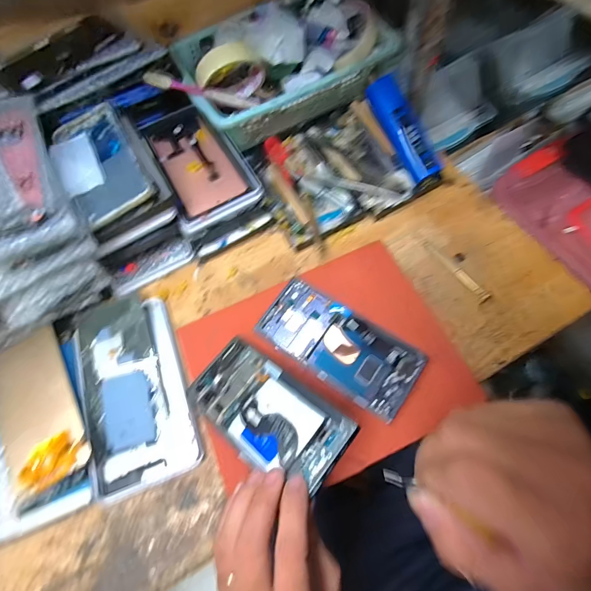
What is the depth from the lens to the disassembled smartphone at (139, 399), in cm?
36.9
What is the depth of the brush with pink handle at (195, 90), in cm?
44.1
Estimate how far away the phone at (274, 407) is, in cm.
30.8
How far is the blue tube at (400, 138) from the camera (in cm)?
42.6
